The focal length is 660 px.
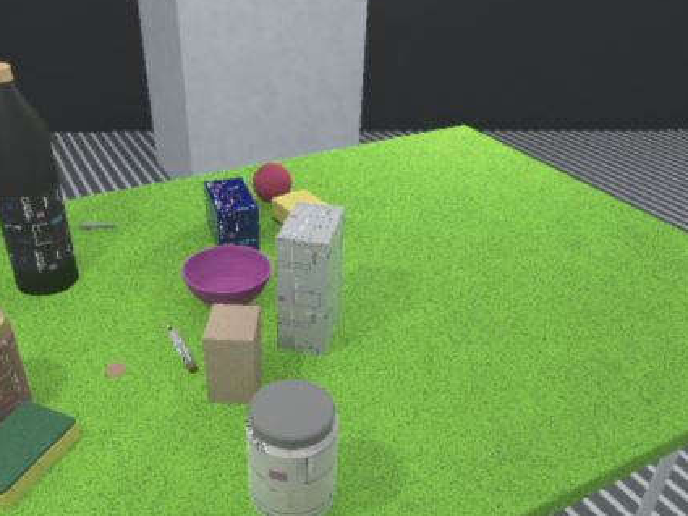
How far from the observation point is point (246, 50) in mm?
2704

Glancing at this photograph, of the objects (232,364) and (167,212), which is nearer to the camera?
(232,364)

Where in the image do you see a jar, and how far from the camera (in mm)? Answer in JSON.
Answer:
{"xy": [292, 452], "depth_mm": 556}

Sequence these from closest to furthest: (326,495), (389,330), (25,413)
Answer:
(326,495), (25,413), (389,330)

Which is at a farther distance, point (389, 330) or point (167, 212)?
point (167, 212)

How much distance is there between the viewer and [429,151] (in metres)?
1.44

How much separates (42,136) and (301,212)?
13.76 inches

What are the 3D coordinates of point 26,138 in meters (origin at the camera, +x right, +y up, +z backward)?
(-0.397, 0.150, -0.806)

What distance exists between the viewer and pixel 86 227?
1.08 metres

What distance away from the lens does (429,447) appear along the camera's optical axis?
2.314 feet

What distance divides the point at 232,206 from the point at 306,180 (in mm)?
305

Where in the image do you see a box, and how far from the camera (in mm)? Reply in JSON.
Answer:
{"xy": [232, 353], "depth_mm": 708}

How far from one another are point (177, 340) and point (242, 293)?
105 millimetres

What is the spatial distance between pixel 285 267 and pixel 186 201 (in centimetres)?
48.6

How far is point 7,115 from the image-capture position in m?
0.79

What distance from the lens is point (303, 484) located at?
1.886 feet

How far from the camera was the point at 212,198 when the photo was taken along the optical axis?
103.3cm

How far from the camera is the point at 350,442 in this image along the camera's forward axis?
705 mm

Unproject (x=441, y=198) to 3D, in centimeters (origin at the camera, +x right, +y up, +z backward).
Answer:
(18.1, 11.1, -124.3)

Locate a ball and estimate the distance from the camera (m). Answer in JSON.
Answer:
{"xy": [271, 181], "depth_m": 1.151}
